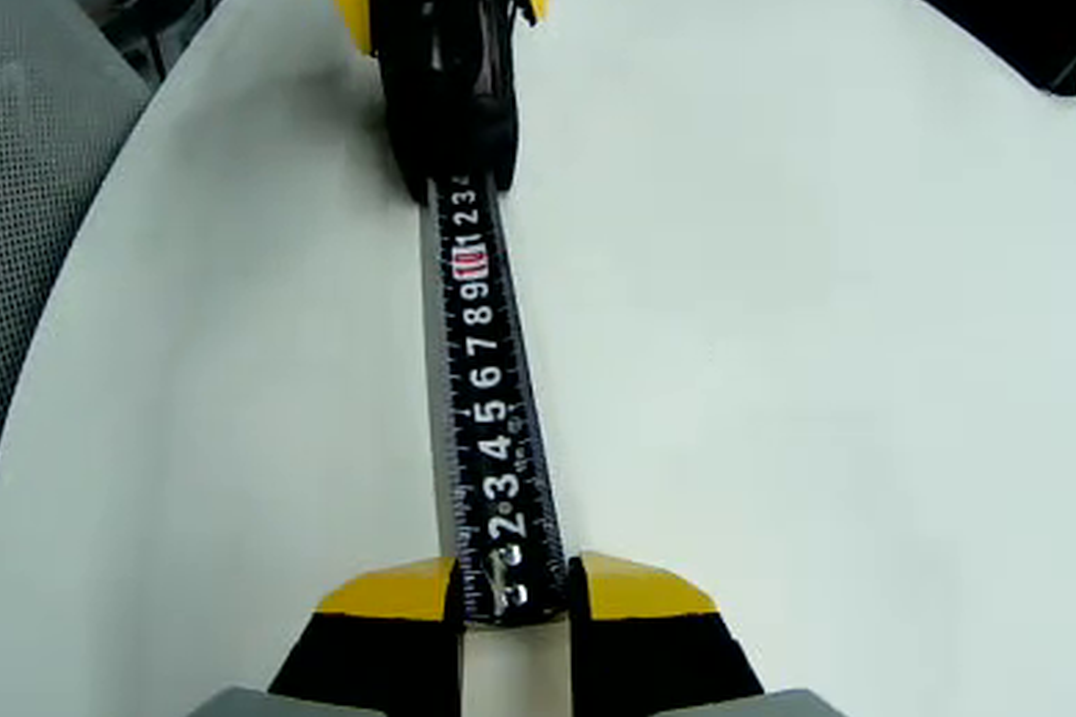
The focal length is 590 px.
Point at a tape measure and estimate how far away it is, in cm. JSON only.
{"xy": [492, 448], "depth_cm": 13.5}
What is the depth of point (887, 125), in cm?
23.8
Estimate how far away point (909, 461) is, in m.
0.134
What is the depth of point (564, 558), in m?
0.128
